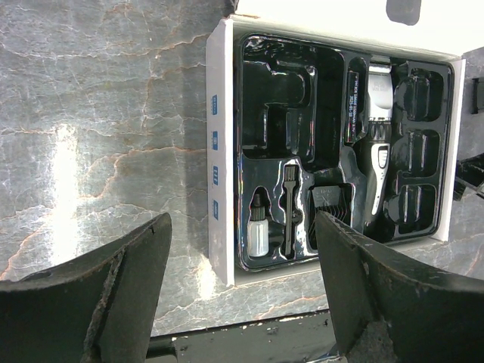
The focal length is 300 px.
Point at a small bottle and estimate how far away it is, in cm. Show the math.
Location: (258, 227)
Opposite edges: (258, 193), (258, 256)
Size in pixels = 256 - 193 = 63 px
Real size ≈ 5.4 cm
Depth = focal length × real size / size in pixels = 300 × 5.4 / 63 = 25.7 cm
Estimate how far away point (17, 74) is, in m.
0.215
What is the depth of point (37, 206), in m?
0.231
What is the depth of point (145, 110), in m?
0.253
